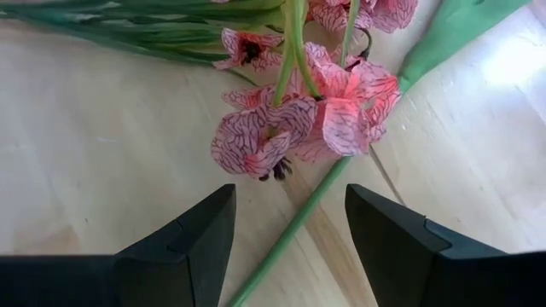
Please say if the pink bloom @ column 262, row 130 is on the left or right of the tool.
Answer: left
